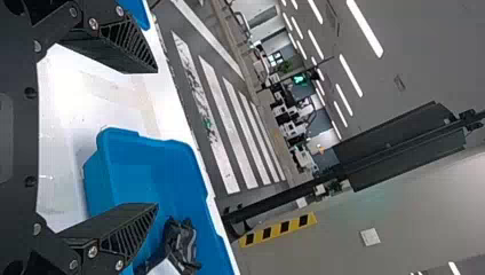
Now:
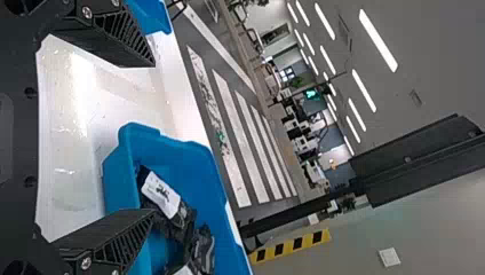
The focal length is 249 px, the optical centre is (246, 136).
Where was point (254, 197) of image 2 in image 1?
[243, 183]
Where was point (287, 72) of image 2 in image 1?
[276, 57]
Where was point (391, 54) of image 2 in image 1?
[377, 40]
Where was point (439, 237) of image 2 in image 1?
[416, 217]
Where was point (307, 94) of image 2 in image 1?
[295, 79]
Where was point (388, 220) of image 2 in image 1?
[370, 203]
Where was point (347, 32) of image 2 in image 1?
[334, 17]
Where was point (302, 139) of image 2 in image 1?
[290, 124]
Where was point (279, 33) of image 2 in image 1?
[267, 17]
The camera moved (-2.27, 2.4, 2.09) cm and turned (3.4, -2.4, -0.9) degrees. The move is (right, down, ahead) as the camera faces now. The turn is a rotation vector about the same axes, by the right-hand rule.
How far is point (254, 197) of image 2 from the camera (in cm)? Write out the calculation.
Match in image 1: (243, 183)
Lens distortion: small
With the camera's turn undone = (243, 183) rotated by (-3.4, 2.4, 0.9) degrees = (253, 199)
Parallax in y = 199 - 197 = 2 px, too small to triangulate
Depth by eye ≈ 332.1 cm
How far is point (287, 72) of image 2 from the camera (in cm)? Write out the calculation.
Match in image 1: (276, 57)
Lens distortion: small
With the camera's turn undone = (276, 57) rotated by (-3.4, 2.4, 0.9) degrees = (287, 73)
Parallax in y = 73 - 72 = 1 px, too small to triangulate
Depth by eye ≈ 768.4 cm
